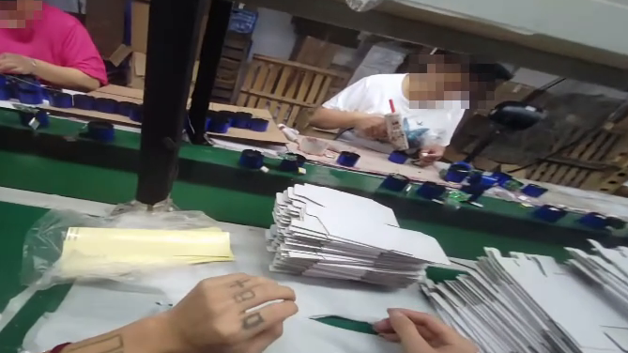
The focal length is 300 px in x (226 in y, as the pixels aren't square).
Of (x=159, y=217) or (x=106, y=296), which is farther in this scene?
(x=159, y=217)

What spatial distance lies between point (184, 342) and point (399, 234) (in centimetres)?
30.1

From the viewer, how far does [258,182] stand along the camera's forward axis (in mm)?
844

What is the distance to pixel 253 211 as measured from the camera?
66.7 cm

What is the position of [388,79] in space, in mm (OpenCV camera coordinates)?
(237, -445, 1213)

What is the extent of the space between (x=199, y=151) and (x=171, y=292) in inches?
21.00

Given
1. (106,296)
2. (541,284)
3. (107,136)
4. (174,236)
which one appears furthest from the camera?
(107,136)

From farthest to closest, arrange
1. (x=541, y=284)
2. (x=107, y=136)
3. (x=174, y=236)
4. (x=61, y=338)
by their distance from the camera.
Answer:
1. (x=107, y=136)
2. (x=541, y=284)
3. (x=174, y=236)
4. (x=61, y=338)

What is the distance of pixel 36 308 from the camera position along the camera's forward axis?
225mm

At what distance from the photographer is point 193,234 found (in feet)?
1.237

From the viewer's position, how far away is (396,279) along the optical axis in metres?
0.423

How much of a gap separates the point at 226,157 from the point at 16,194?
47.8cm

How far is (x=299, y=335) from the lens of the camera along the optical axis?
0.319 meters

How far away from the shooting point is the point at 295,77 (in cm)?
318.3

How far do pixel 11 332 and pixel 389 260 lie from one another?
1.396 feet

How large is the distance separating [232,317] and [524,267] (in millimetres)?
414

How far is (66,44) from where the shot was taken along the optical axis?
90.7cm

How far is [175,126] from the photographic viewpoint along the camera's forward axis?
1.062ft

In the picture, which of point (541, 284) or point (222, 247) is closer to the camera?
point (222, 247)

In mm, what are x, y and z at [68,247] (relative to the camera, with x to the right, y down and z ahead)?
(-300, 113, 292)

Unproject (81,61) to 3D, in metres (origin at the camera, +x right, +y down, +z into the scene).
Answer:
(-0.824, -0.557, 0.946)

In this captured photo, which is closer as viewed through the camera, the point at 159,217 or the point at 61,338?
the point at 61,338

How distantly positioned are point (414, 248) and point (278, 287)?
207 mm
